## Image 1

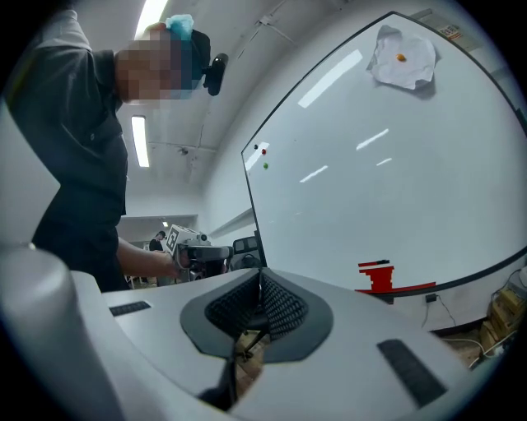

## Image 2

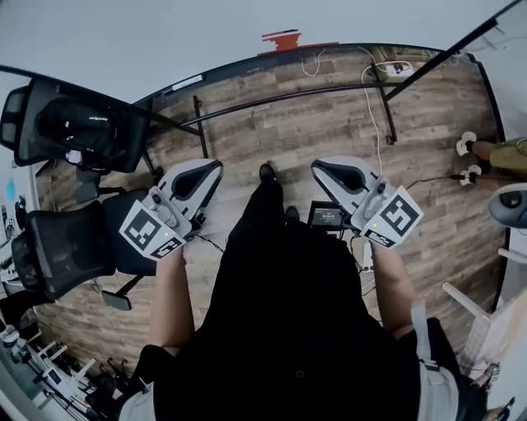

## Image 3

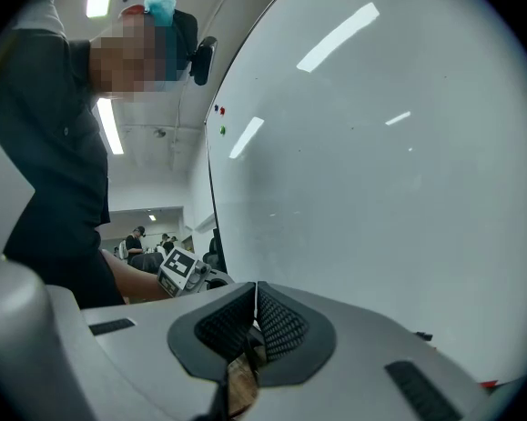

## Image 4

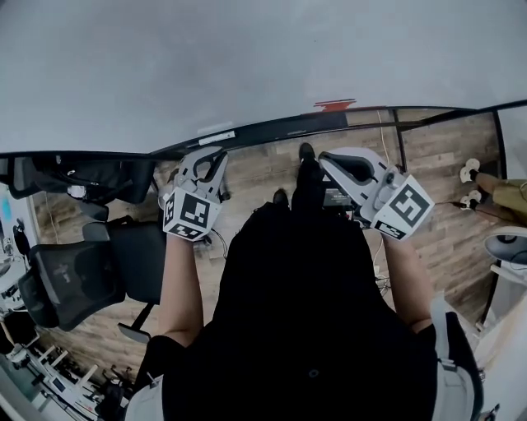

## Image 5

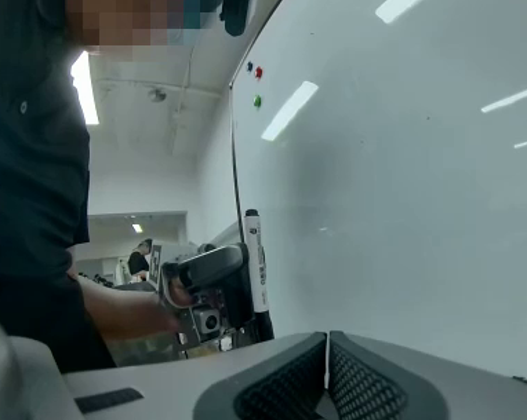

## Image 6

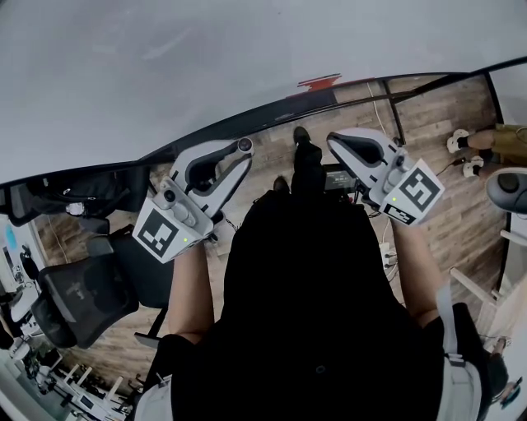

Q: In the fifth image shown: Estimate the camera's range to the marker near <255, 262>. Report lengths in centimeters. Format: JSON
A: {"estimate_cm": 20.6}
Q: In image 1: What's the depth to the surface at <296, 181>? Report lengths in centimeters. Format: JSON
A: {"estimate_cm": 49.8}
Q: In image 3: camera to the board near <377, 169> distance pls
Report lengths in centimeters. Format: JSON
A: {"estimate_cm": 12.0}
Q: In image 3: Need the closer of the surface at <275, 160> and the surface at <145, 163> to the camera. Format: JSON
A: {"estimate": "surface at <275, 160>"}
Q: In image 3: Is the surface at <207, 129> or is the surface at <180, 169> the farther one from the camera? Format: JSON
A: {"estimate": "surface at <180, 169>"}
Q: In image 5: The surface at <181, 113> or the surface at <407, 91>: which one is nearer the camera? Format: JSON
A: {"estimate": "surface at <407, 91>"}
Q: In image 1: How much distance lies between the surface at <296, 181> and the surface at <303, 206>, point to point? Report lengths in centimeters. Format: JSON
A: {"estimate_cm": 10.7}
